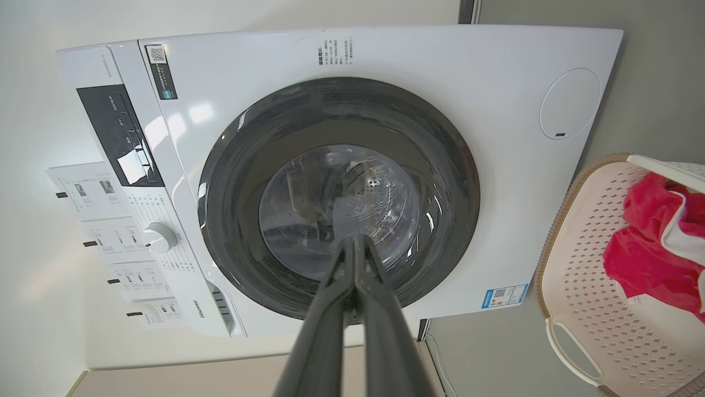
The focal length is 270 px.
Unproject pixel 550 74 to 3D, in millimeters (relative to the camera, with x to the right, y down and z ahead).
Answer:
(268, -168, 357)

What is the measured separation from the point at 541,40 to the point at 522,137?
0.130 m

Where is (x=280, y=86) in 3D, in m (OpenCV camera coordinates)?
(-0.093, -0.146, 0.350)

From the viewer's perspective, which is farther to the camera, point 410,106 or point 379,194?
point 379,194

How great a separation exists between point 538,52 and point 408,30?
0.570 ft

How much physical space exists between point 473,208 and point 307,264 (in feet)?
1.077

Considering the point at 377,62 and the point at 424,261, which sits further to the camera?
the point at 424,261

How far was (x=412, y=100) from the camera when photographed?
13.93 inches

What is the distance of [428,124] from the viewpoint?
375mm

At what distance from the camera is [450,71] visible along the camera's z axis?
0.351m

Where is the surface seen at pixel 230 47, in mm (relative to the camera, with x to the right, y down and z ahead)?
(-150, -187, 329)

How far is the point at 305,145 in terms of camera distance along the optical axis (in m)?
0.396

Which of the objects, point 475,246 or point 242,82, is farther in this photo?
point 475,246

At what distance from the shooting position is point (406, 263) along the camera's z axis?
1.775 ft

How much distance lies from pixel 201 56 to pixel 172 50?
0.037 m

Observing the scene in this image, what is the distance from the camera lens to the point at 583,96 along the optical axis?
37.4cm

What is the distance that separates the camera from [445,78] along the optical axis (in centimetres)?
35.4

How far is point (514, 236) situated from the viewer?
50.8 cm

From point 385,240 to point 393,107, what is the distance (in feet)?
0.914

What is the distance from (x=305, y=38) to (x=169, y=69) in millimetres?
183

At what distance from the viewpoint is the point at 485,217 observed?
1.573ft
